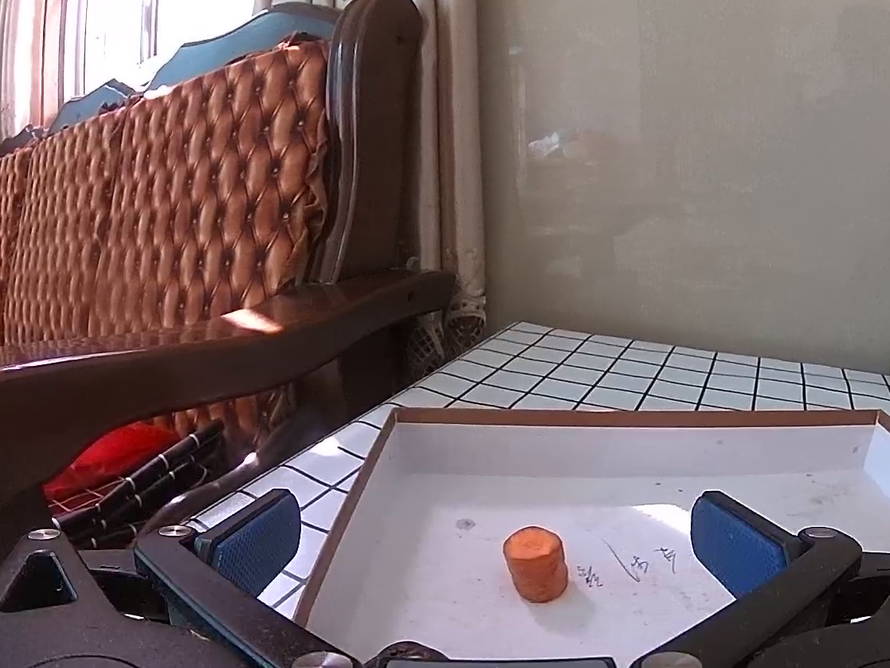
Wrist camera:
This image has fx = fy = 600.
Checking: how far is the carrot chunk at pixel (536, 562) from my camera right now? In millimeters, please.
257 millimeters.

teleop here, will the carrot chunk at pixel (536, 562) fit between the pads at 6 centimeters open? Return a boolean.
true

